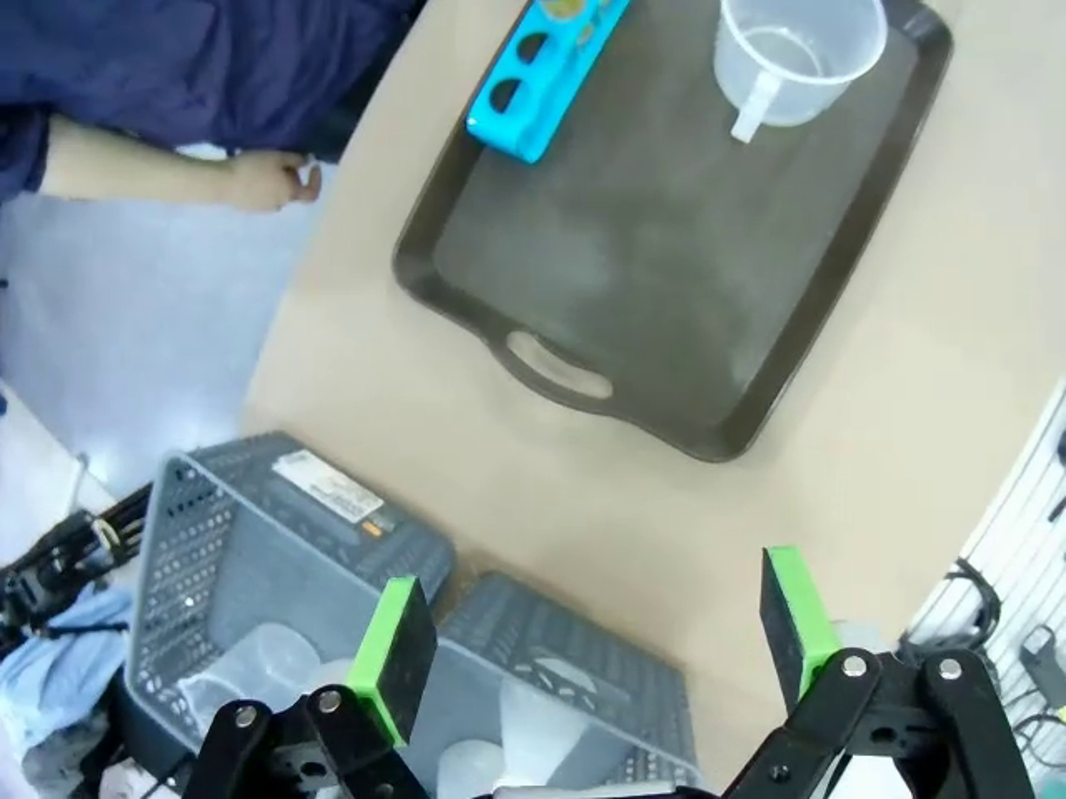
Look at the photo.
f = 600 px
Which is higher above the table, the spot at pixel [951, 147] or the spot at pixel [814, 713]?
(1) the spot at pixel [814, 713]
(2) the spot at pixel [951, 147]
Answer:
1
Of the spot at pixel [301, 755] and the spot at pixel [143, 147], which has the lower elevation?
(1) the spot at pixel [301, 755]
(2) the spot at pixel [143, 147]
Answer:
2
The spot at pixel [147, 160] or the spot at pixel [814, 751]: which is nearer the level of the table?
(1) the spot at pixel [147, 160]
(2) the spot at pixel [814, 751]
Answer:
1
